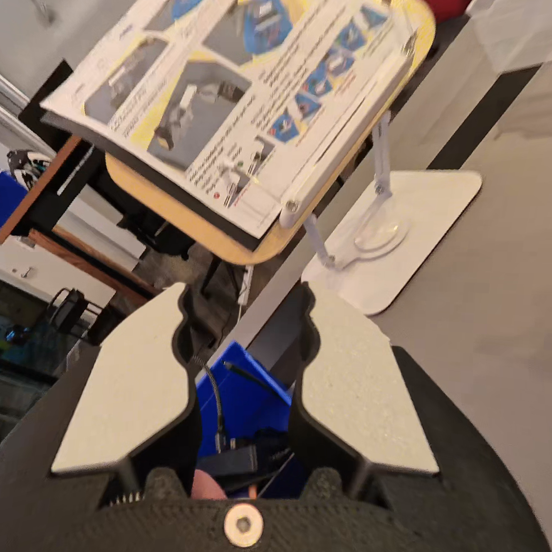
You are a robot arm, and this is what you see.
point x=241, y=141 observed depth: 34.3 centimeters.
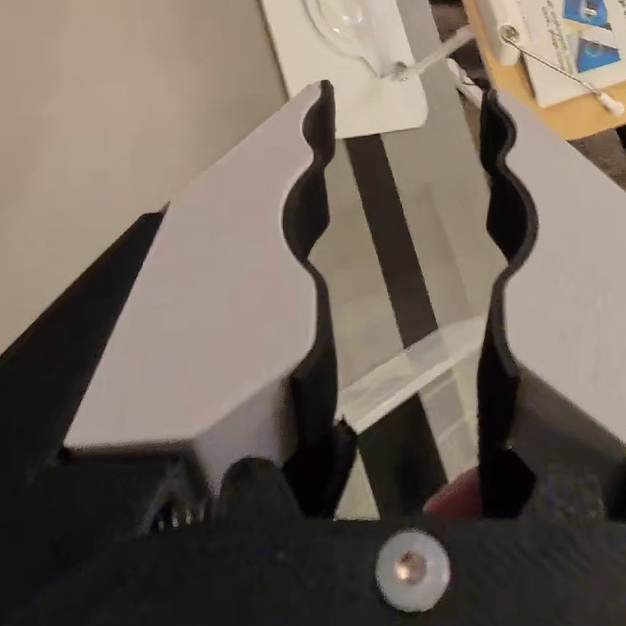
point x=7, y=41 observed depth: 33.5 centimeters.
